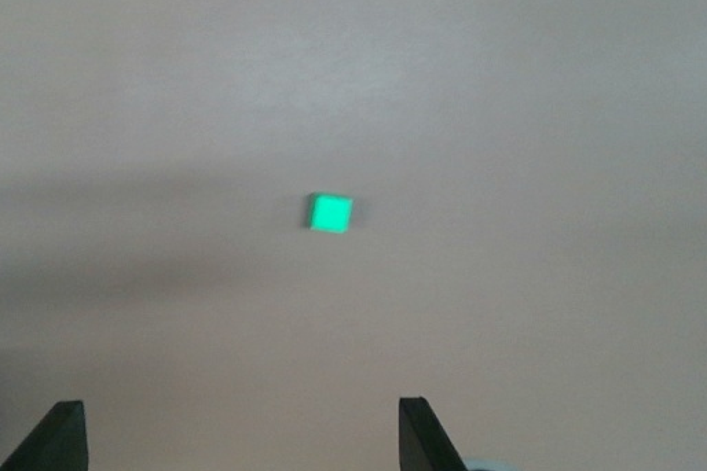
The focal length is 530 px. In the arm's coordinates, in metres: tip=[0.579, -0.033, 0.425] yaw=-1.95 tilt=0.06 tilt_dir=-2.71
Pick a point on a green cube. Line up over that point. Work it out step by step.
Green cube: pixel (328, 210)
Spot straight below the gripper: (246, 205)
Error right in the image ≈ 0.086 m
Error up in the image ≈ -0.003 m
Image right, in the arm's axes = (cos(yaw), sin(yaw)) = (cos(-1.95), sin(-1.95)) = (-0.370, -0.929)
Image up, in the arm's axes = (-sin(yaw), cos(yaw)) = (0.929, -0.370)
Move = error right × image right + error up × image up = 0.086 × (-0.370, -0.929) + (-0.003) × (0.929, -0.370) = (-0.035, -0.079) m
Goal = tip + move = (0.579, -0.033) + (-0.035, -0.079) = (0.544, -0.112) m
Distance to move = √((-0.035)² + (-0.079)²) = 0.086 m
Lined up before moving (within 0.02 m)? 0.086 ≥ 0.02, so no
